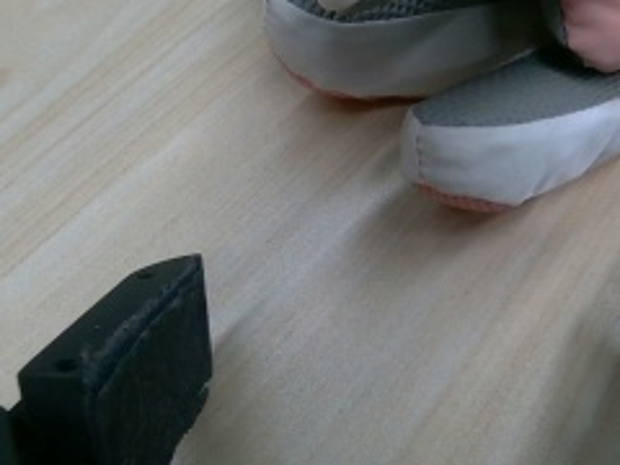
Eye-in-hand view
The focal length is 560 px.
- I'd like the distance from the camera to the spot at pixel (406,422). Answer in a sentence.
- The distance between the lens and the spot at pixel (406,422) is 9.5 cm.
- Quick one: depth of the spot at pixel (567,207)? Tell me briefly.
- The depth of the spot at pixel (567,207) is 11.3 cm.
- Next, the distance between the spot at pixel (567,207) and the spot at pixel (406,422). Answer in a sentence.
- The vector from the spot at pixel (567,207) to the spot at pixel (406,422) has a length of 5.7 cm.
